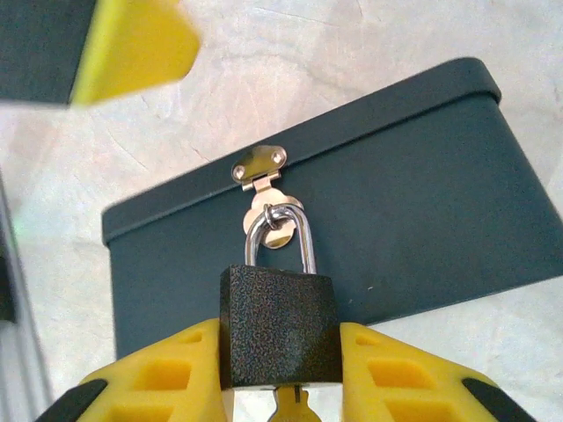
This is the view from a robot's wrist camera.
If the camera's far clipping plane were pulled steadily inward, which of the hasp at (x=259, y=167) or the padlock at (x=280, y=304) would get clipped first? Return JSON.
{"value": "the hasp"}
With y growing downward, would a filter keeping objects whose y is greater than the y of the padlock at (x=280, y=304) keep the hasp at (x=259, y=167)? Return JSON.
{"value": "no"}
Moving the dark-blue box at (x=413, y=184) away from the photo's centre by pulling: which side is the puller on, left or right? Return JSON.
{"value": "right"}
